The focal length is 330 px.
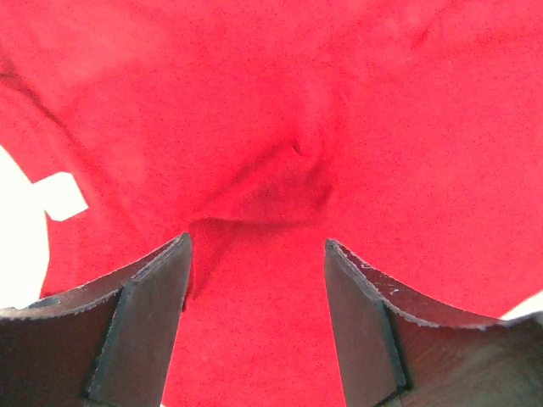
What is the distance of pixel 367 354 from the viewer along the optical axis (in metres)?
0.08

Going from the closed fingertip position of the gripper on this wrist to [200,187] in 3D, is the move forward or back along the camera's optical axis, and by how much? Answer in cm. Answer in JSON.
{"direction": "forward", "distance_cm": 8.7}

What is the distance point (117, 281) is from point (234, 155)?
0.523 ft

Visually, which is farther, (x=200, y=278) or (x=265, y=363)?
(x=265, y=363)

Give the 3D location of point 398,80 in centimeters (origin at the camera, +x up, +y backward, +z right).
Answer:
(10.2, -26.7, 10.3)

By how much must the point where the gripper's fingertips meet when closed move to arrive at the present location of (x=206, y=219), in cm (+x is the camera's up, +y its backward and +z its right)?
(0.8, -9.1, -4.0)

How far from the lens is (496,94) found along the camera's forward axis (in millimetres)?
291

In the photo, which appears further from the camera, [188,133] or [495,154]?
[495,154]

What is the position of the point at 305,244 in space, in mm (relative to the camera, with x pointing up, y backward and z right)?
(-31, -264, 28)

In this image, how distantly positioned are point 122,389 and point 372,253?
23.3 cm

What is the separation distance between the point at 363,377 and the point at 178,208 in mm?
178

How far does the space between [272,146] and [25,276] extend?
0.635 feet

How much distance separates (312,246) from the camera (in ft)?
0.87

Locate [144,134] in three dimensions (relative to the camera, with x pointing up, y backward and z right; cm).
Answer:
(4.9, -22.7, -8.6)

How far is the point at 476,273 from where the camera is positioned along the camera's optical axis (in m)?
0.31

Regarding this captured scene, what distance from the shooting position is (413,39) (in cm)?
26.5

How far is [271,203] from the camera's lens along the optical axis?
0.25 metres

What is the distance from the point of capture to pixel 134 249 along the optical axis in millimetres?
233

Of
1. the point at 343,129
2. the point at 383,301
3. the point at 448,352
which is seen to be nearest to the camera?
the point at 448,352

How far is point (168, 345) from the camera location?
0.392 feet

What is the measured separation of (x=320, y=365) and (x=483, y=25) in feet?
1.05

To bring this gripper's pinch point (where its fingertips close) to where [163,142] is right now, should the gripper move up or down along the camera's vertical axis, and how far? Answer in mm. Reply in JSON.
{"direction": "up", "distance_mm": 61}

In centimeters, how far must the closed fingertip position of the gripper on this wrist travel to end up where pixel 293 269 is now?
12.3

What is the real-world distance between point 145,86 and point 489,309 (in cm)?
36.2

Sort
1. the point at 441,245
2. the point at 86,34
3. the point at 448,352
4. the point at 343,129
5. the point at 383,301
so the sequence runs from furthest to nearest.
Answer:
1. the point at 441,245
2. the point at 343,129
3. the point at 86,34
4. the point at 383,301
5. the point at 448,352

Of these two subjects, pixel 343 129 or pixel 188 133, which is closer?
pixel 188 133

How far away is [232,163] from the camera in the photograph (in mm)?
241
